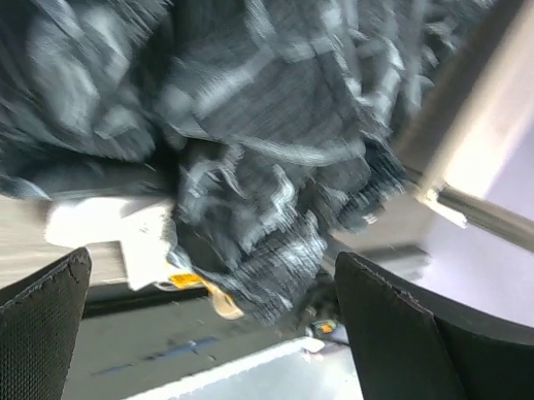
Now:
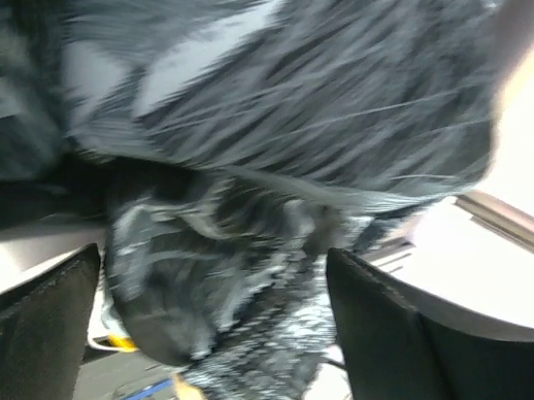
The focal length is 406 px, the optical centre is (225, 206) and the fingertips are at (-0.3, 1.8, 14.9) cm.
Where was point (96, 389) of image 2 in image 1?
[155, 333]
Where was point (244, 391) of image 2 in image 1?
[259, 292]
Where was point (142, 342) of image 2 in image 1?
[197, 258]
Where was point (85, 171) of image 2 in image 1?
[163, 159]
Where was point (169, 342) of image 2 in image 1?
[214, 256]
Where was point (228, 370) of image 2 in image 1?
[249, 278]
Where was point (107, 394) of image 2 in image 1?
[164, 340]
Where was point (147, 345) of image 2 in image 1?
[200, 260]
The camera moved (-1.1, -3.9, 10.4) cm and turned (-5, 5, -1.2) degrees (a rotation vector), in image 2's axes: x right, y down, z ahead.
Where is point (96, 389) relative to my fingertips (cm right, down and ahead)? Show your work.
In image 1: (155, 333)
Lens distortion: small
With the camera's turn undone = (155, 333) rotated by (5, -5, 1.2) degrees = (118, 295)
Parallax in y = 295 − 389 = -94 px
Pixels from centre = 295 − 206 = 89 px
Depth = (focal length × move down − pixels from centre × move ahead) / parallax = (406 × (-3.9) − 89 × 10.4) / (-94) = (-1583.4 − 925.6) / (-94) = -2509 / (-94) = 26.7 cm
Right of the camera = (x − centre x) × depth / focal length = (96 − 225) × 26.7 / 406 = -8.5 cm
Down from the camera = (y − centre y) × depth / focal length = (389 − 206) × 26.7 / 406 = 12.0 cm
Offset = (right, down, depth) − fingertips = (-8.5, 12.0, 26.7) − (-0.3, 1.8, 14.9) = (-8.2, 10.2, 11.8) cm
Would the fingertips close on that exact spot? no
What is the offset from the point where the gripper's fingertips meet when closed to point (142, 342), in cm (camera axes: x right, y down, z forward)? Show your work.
In image 1: (197, 258)
Lens distortion: small
With the camera's turn undone = (197, 258) rotated by (5, -5, 1.2) degrees = (161, 222)
Parallax in y = 222 − 342 = -120 px
Pixels from centre = 222 − 206 = 16 px
Depth = (focal length × move down − pixels from centre × move ahead) / parallax = (406 × (-3.9) − 16 × 10.4) / (-120) = (-1583.4 − 166.4) / (-120) = -1749.8 / (-120) = 14.6 cm
Right of the camera = (x − centre x) × depth / focal length = (142 − 225) × 14.6 / 406 = -3.0 cm
Down from the camera = (y − centre y) × depth / focal length = (342 − 206) × 14.6 / 406 = 4.9 cm
Offset = (right, down, depth) − fingertips = (-3.0, 4.9, 14.6) − (-0.3, 1.8, 14.9) = (-2.7, 3.1, -0.3) cm
Would the fingertips close on that exact spot? maybe
